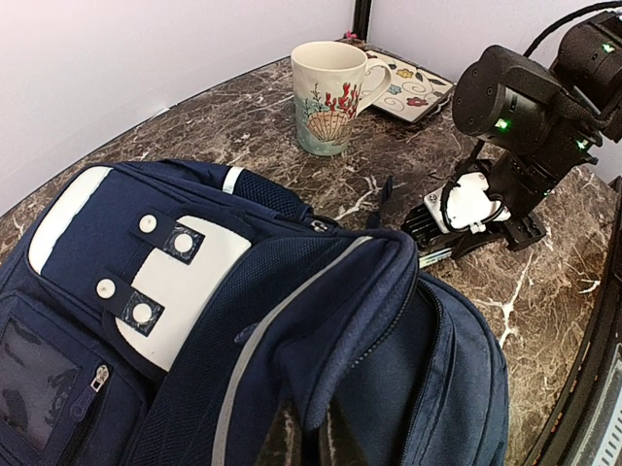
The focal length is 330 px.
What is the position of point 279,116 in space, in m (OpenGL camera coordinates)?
(-0.037, 0.189, -0.511)

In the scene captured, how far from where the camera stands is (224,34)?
21.33 inches

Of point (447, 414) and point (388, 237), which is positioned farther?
point (447, 414)

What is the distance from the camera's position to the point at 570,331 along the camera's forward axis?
0.969 ft

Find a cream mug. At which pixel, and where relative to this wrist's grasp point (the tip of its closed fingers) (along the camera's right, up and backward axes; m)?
(330, 97), offset (0.031, 0.214, -0.274)

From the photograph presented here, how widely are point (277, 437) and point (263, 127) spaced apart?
47.7 centimetres

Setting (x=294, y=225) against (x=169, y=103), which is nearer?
(x=294, y=225)

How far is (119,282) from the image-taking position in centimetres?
21.6

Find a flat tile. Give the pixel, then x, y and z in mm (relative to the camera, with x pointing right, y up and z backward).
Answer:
(408, 82), at (205, 294, -577)

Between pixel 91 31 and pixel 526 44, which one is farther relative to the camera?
pixel 526 44

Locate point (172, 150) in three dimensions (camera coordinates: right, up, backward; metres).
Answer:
(-0.195, 0.125, -0.464)

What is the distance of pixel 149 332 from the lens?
20.2 centimetres

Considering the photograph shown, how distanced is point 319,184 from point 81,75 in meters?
0.411

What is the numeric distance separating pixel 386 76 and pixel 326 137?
11.8 cm

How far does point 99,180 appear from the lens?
254mm

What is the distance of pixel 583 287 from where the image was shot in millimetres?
329

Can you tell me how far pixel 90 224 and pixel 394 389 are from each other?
25.3 cm

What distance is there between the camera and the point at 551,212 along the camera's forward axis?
15.89 inches

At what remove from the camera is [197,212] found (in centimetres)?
25.1
